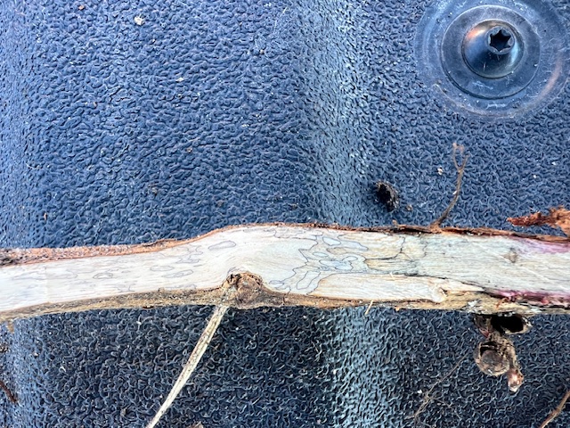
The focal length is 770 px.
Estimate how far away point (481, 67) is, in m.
0.24
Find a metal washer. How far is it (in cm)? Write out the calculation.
Position in the image: (475, 78)
Edges: (442, 45), (538, 62)
Apparent size = √((538 - 442)² + (62 - 45)²) = 97 px
True size ≈ 3.1 cm
Depth = focal length × true size / apparent size = 770 × 3.1 / 97 = 24.6 cm
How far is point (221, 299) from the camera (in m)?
0.18
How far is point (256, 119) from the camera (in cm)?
22.9
